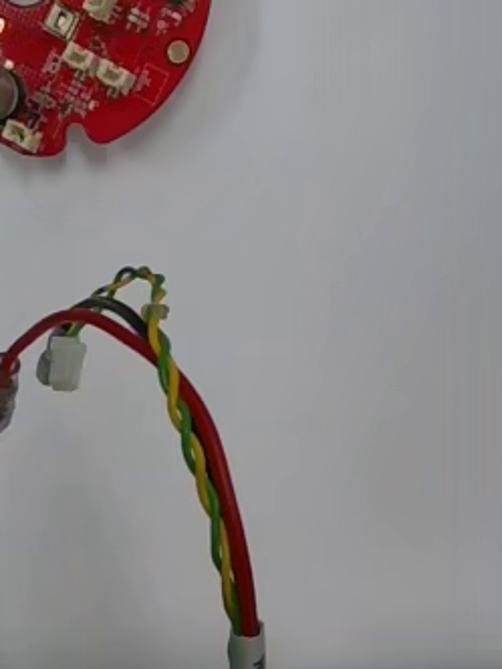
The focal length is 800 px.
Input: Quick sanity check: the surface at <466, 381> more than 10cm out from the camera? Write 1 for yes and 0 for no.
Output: 1
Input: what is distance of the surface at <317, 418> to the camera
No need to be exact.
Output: 26cm
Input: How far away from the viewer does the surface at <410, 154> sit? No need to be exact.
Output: 25cm
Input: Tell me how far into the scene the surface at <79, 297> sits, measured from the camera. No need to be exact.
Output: 25cm
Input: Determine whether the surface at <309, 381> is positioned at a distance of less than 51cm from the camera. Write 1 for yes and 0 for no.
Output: 1
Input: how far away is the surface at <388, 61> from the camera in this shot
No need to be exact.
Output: 24cm
